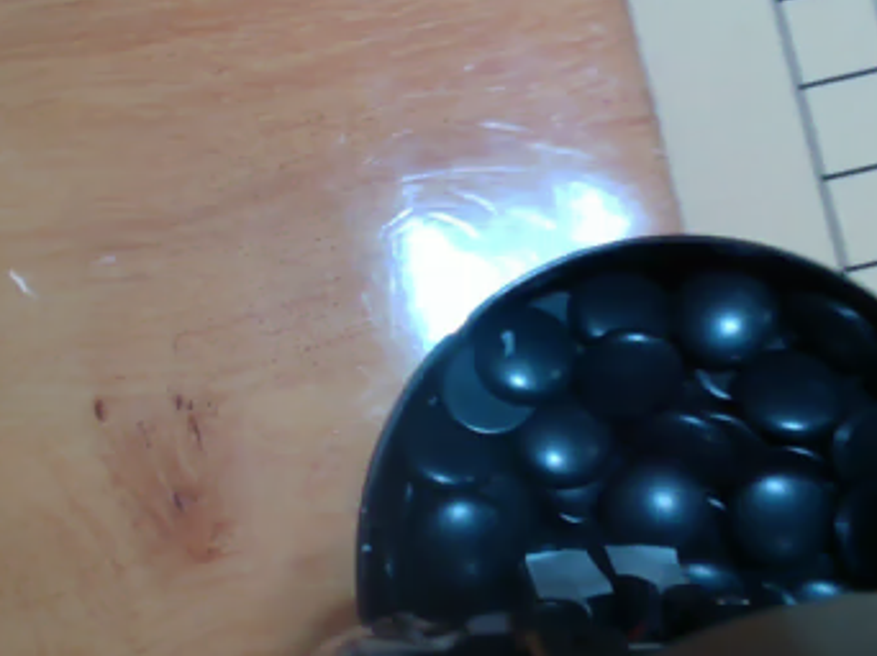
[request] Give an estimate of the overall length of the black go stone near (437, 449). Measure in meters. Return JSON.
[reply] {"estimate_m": 0.021}
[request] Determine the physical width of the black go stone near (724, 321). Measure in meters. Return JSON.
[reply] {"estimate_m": 0.020}
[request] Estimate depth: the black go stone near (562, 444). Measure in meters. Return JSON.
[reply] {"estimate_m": 0.242}
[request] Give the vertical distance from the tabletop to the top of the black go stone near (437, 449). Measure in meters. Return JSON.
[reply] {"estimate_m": 0.042}
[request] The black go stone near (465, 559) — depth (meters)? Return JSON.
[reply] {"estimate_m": 0.238}
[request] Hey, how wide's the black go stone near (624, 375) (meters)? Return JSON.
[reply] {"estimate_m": 0.022}
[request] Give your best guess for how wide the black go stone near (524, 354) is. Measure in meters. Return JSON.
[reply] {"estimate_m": 0.021}
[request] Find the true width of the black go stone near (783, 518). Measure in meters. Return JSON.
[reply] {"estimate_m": 0.020}
